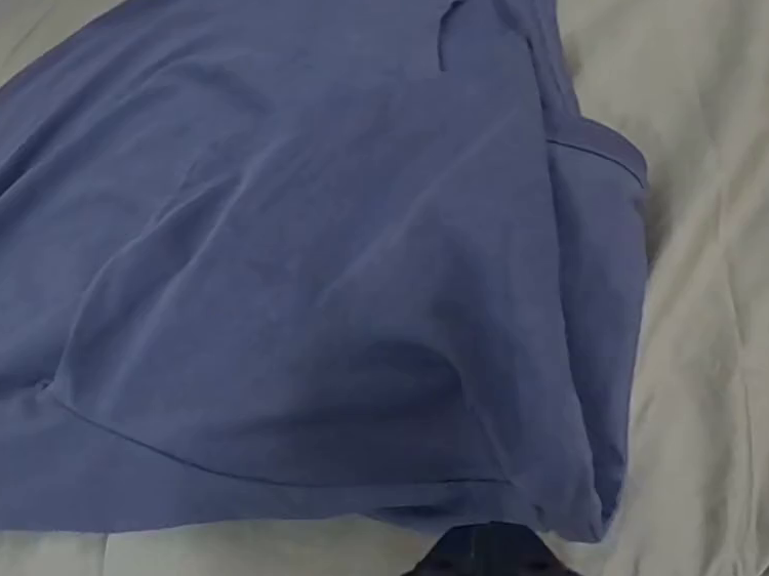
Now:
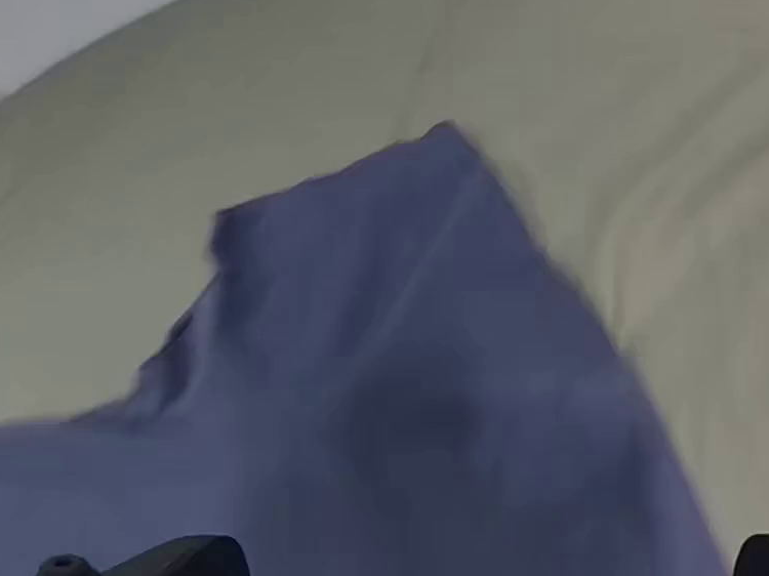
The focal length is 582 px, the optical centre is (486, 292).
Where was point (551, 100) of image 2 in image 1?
out of view
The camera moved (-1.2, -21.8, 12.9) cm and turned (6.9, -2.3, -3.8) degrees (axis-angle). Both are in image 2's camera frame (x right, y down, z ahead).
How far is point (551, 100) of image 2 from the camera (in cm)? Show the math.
Match in image 1: out of view, so can't triangulate
Depth ≈ 34.2 cm
